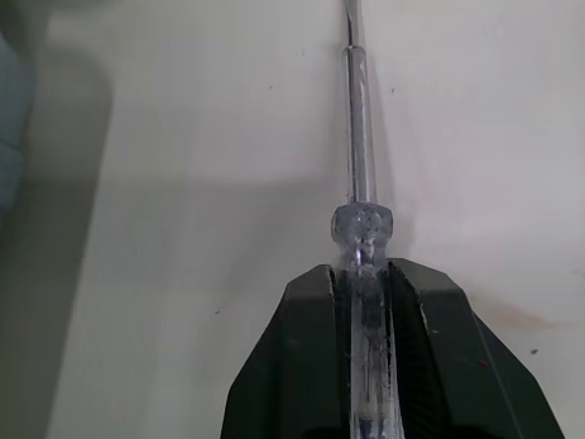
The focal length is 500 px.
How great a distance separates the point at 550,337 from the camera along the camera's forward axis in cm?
10.0

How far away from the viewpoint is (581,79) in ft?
0.35

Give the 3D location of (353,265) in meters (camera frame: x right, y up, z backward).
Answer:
(0.012, -0.009, -0.095)

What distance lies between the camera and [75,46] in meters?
0.12

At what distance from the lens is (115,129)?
114 mm

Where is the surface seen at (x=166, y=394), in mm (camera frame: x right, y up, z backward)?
(-26, -36, -102)

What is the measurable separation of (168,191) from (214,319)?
0.098ft

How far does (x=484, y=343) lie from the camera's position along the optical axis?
0.07 m

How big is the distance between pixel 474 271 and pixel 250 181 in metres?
0.05

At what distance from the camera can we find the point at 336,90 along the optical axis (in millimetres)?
112

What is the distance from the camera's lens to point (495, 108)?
10.9 cm

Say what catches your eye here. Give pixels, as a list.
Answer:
- clear screwdriver [354,124]

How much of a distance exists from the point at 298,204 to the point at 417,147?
29 millimetres

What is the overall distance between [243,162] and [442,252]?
4.8 centimetres

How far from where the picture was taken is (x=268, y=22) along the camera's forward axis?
11.6 cm
